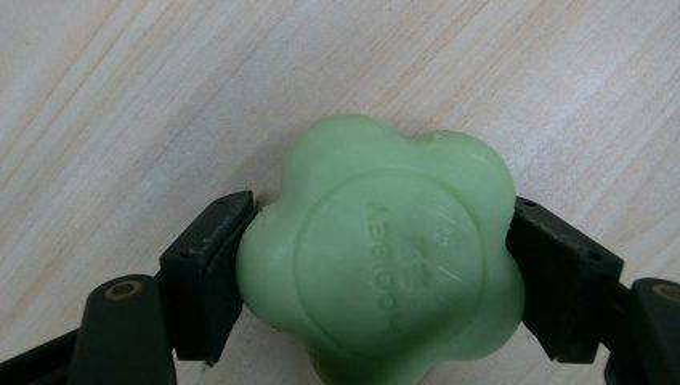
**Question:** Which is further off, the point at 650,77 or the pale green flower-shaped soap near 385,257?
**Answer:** the point at 650,77

